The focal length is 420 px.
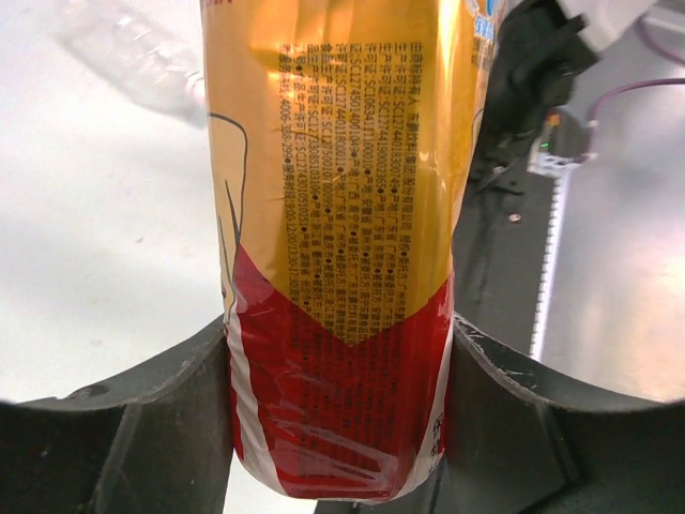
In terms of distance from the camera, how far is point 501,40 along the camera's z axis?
0.401 m

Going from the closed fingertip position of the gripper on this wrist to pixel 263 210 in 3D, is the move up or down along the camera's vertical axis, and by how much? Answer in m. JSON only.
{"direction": "up", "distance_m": 0.028}

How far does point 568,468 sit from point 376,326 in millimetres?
45

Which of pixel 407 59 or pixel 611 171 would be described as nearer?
pixel 407 59

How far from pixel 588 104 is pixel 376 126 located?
21.99 inches

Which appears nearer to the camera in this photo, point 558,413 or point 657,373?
point 558,413

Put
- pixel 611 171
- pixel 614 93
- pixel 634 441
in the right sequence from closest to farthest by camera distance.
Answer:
pixel 634 441 < pixel 611 171 < pixel 614 93

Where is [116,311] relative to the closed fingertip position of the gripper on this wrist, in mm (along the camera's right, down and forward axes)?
(-211, 29, 235)

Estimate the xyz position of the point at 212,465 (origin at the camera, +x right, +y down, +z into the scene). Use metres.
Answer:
(-0.032, 0.050, 0.101)

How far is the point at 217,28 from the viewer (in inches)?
3.13

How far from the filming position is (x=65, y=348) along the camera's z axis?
14.52 inches

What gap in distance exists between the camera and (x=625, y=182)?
19.05 inches

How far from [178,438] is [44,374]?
1.202ft

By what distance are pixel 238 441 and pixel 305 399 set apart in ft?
0.097

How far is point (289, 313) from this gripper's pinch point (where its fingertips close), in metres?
0.058

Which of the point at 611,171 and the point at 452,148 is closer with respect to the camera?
the point at 452,148

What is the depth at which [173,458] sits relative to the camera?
79 mm

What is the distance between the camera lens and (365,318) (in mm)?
92

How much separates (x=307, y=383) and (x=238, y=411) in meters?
0.026

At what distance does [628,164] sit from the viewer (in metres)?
0.493

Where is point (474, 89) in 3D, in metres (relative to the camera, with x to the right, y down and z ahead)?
(0.027, -0.035, 0.086)

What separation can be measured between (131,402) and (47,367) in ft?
1.247

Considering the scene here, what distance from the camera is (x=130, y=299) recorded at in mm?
390

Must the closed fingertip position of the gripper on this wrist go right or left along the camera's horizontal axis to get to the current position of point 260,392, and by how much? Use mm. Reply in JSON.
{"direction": "left", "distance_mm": 19}

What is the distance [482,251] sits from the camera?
0.438 m

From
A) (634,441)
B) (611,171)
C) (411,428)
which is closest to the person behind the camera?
(634,441)

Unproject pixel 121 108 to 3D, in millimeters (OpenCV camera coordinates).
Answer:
(-252, -170, 464)
